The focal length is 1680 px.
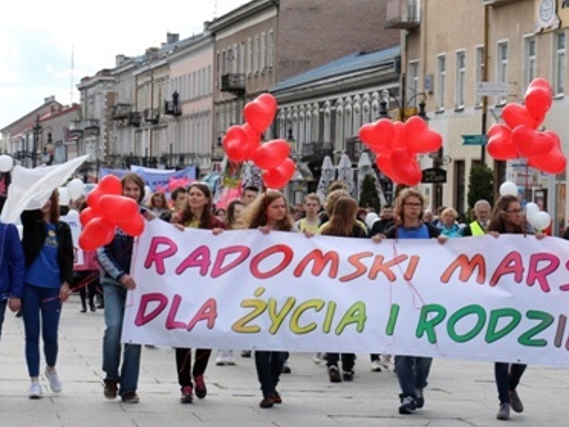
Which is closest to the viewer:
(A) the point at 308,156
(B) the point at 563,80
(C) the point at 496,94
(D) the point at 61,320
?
(D) the point at 61,320

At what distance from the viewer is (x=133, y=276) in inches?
530

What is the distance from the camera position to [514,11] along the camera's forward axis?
155 feet

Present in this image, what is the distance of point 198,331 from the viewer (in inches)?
529

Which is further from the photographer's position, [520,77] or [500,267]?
[520,77]

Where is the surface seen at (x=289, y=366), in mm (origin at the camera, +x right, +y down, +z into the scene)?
(54, 1538, 16943)

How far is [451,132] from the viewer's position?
52.0 metres

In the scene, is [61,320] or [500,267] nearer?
[500,267]

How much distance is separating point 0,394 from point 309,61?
6458cm

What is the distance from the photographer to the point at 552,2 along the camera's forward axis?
44511 mm

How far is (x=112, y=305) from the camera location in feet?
44.4

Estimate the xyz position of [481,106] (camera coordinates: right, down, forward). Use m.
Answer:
(5.69, -3.10, 49.11)

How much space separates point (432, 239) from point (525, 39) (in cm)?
3370

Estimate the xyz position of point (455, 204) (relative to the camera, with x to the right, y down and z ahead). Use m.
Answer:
(5.19, -0.28, 51.54)

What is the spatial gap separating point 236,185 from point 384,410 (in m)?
18.2

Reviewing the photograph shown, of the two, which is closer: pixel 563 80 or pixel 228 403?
pixel 228 403

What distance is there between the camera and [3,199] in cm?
1537

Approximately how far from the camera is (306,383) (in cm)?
1542

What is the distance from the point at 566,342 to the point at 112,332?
11.8 ft

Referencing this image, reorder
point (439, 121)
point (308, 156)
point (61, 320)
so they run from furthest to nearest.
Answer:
point (308, 156) → point (439, 121) → point (61, 320)

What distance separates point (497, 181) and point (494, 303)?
3237cm

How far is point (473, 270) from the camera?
13540mm

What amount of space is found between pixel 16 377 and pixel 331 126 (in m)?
52.4
